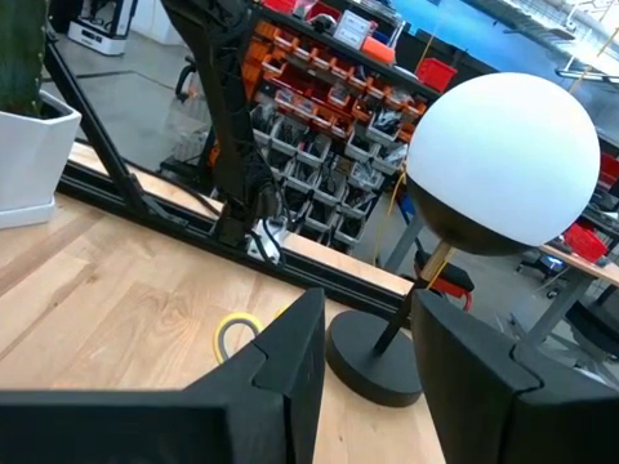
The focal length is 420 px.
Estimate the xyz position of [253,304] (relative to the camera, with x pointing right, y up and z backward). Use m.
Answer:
(-0.076, -0.100, -0.571)

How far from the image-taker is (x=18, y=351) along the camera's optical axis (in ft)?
1.220

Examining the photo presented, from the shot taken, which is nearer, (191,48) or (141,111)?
(191,48)

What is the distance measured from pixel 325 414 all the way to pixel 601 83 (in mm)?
5486

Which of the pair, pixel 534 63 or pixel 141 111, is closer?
pixel 141 111

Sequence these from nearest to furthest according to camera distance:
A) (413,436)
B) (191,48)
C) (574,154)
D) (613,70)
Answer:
(574,154) → (191,48) → (413,436) → (613,70)

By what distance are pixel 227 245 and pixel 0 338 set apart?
0.315m

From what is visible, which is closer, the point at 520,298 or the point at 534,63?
the point at 520,298

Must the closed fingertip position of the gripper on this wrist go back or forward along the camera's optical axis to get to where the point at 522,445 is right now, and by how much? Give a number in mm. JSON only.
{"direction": "back", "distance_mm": 54}

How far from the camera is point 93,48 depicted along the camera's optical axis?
14.946 ft

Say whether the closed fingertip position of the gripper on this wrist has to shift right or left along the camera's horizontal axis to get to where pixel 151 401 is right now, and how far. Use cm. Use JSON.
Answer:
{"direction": "left", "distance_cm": 2.8}

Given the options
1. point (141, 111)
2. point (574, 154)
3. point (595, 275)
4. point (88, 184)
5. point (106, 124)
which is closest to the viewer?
point (574, 154)

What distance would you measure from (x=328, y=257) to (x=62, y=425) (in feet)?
2.446

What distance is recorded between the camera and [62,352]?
0.388 metres

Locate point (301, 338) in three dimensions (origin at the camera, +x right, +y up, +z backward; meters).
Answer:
(-0.001, -0.019, -0.074)

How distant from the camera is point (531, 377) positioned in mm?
59

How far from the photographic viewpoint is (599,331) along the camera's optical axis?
263.7 cm

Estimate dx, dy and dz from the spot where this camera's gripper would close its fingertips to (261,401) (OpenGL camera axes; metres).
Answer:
(-0.020, 0.000, 0.061)

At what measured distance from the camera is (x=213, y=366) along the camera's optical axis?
447 mm

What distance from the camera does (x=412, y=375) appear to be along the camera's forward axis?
1.742 ft

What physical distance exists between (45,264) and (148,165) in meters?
2.471

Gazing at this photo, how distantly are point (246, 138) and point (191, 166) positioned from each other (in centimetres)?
228.0

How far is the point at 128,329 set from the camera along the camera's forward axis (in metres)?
0.444

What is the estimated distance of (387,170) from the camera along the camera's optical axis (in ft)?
7.169

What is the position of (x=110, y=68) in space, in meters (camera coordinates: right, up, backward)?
(-2.056, 1.685, -4.352)

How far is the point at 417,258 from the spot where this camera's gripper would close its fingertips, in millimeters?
2659

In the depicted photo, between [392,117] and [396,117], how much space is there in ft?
0.077
